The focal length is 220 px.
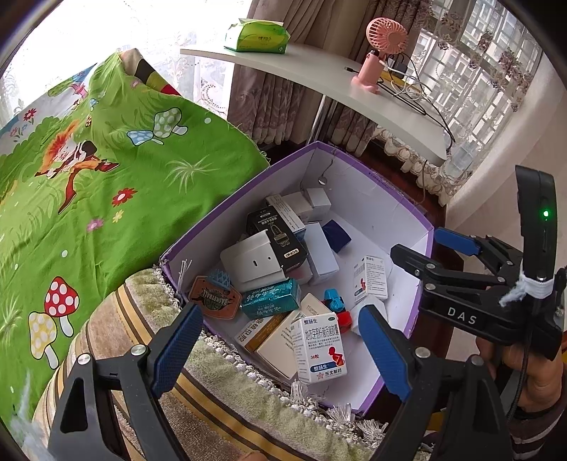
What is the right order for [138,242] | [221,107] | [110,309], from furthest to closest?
[221,107] > [138,242] > [110,309]

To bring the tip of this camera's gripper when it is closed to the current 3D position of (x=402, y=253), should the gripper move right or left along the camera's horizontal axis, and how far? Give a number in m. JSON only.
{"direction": "right", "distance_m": 0.102}

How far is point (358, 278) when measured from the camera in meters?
0.324

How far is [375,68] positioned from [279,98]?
69.5 cm

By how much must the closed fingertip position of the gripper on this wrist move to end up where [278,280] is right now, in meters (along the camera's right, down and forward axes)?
(-0.001, 0.007, 0.121)

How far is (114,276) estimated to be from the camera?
6.21 inches

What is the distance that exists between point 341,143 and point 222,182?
4.338 ft

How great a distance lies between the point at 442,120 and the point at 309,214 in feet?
2.130

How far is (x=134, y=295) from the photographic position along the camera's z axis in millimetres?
138

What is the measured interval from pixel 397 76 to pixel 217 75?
71.3 cm

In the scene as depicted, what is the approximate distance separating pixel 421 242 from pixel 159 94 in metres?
0.476

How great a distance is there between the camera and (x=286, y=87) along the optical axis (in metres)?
0.836

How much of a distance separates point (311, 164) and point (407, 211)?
0.183 meters

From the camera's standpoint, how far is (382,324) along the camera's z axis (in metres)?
0.086

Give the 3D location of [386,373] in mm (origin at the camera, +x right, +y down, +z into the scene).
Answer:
(44, 53, 71)

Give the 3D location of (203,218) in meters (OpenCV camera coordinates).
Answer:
(-0.077, -0.026, 0.209)

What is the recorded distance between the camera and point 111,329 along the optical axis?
10.3 centimetres

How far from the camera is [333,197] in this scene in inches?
15.25

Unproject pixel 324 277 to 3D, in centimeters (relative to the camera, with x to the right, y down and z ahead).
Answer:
(6.3, 4.5, 29.8)

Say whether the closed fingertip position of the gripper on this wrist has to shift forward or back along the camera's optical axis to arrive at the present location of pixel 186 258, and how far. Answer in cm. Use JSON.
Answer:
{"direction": "forward", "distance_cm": 8.4}

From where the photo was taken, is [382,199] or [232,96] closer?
[382,199]

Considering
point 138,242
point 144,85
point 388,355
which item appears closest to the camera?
point 388,355

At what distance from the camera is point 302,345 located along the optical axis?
0.641 feet

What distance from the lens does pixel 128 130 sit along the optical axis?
238mm

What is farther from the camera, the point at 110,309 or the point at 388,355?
the point at 110,309

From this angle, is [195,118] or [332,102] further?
[332,102]

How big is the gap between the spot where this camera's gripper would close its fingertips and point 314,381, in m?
0.108
